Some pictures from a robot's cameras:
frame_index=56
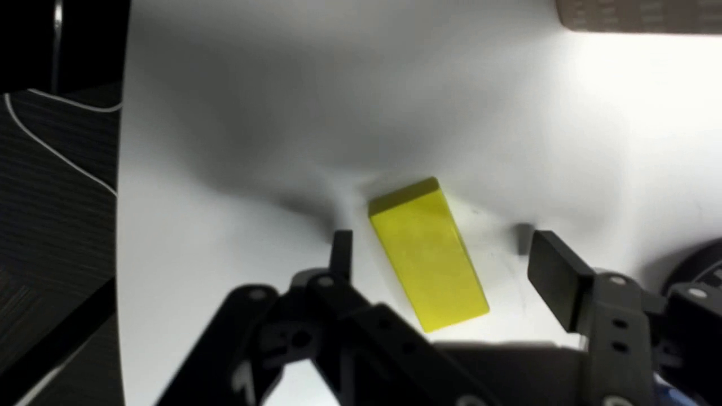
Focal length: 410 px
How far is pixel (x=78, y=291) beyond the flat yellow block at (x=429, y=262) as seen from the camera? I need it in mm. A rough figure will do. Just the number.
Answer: 921
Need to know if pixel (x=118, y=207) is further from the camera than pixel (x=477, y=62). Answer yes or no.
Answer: yes
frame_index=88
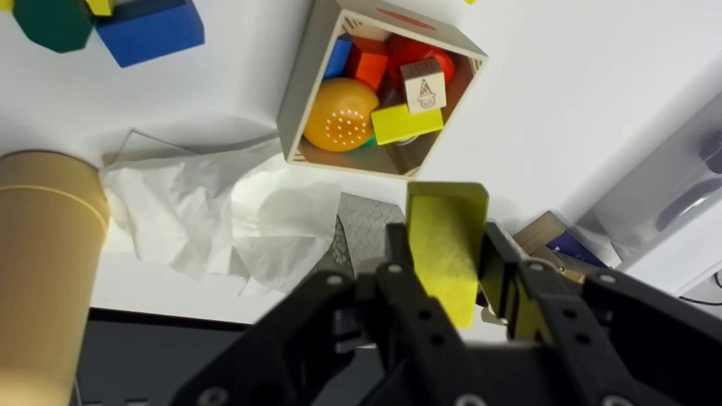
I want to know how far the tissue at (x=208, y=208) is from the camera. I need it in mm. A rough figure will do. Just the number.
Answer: 350
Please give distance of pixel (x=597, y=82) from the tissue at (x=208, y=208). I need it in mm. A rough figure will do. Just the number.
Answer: 444
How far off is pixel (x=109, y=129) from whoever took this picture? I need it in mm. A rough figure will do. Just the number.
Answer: 350
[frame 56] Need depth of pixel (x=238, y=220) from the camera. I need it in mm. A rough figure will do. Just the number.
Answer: 172
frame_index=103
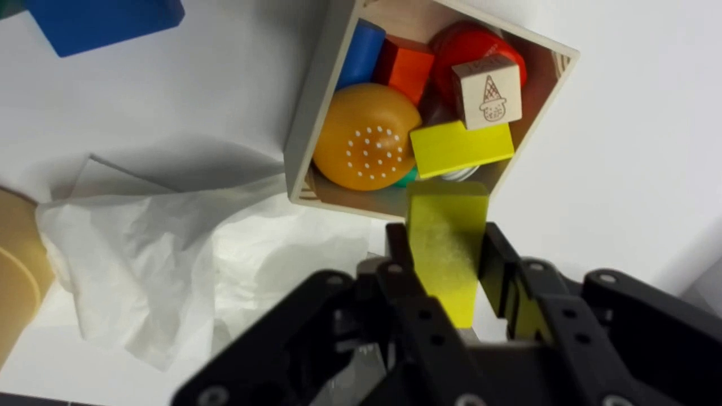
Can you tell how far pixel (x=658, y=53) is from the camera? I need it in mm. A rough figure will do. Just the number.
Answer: 319
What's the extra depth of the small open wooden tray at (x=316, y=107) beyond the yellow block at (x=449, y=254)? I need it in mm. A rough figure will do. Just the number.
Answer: 76
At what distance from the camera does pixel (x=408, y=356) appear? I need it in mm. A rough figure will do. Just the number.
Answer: 86
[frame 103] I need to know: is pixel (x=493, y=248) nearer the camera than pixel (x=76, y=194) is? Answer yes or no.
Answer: yes
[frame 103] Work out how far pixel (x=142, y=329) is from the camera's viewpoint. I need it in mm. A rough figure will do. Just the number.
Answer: 274
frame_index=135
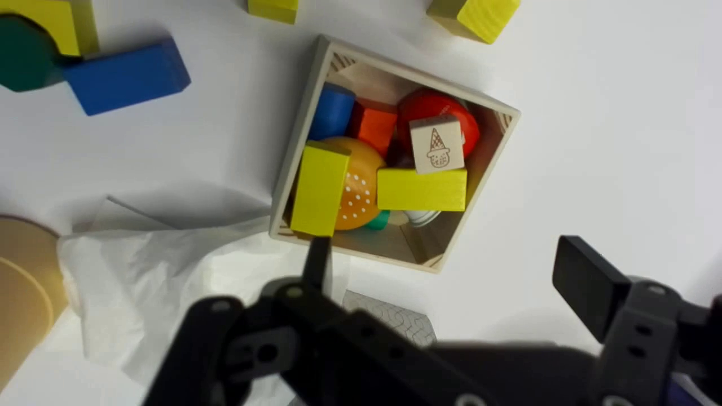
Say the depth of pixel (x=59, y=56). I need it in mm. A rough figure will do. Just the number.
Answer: 245
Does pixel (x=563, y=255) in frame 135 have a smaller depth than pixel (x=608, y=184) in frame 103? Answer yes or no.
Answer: yes
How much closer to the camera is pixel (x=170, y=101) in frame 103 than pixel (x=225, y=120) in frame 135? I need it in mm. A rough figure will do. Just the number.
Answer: 45
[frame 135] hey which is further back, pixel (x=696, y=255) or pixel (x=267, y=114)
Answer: pixel (x=696, y=255)
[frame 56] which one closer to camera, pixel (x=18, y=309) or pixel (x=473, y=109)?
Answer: pixel (x=473, y=109)
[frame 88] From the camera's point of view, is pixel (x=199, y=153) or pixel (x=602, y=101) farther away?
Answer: pixel (x=602, y=101)
